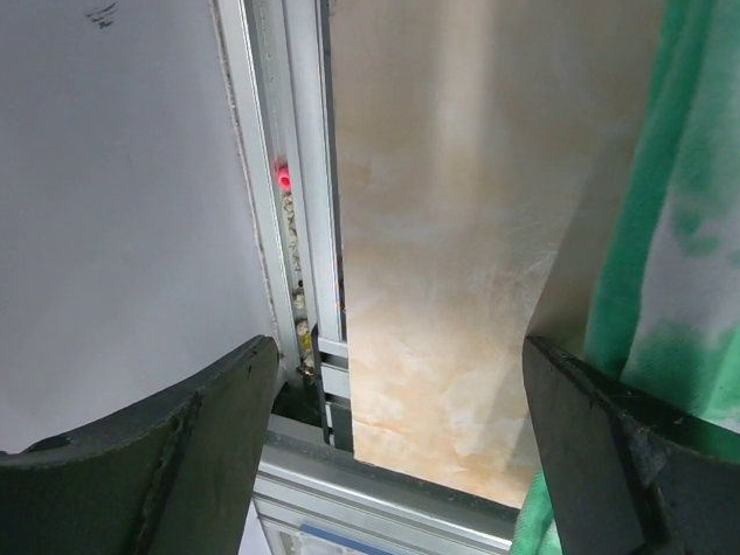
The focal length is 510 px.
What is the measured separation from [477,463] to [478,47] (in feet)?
0.518

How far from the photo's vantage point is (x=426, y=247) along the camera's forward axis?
5.41 inches

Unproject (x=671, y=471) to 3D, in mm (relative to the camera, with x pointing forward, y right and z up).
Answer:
(66, 41, -26)

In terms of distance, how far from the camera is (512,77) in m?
0.099

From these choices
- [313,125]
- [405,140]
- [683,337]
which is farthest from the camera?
[313,125]

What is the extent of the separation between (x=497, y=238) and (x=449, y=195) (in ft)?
0.055

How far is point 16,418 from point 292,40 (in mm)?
121

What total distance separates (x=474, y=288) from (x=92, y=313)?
11.0 centimetres

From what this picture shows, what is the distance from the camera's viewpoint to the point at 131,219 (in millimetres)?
157

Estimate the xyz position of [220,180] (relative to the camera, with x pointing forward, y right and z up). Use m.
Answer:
(0.196, -0.057, 0.037)

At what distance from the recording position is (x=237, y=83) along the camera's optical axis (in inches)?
7.23

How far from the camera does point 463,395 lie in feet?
0.573

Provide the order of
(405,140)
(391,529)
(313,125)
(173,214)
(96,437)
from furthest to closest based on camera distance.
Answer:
(391,529)
(173,214)
(313,125)
(405,140)
(96,437)

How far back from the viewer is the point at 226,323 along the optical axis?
0.742 ft

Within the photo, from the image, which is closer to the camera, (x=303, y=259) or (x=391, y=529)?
(x=303, y=259)

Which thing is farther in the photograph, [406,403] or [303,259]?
[303,259]

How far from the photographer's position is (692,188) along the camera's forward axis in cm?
8.3

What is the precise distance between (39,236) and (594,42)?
132 mm

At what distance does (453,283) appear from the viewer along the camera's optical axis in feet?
0.468

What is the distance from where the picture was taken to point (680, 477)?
0.063 m

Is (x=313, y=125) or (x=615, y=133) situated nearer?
(x=615, y=133)

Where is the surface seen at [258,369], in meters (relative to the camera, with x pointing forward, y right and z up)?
(0.130, -0.028, -0.023)

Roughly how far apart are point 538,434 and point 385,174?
0.078 metres
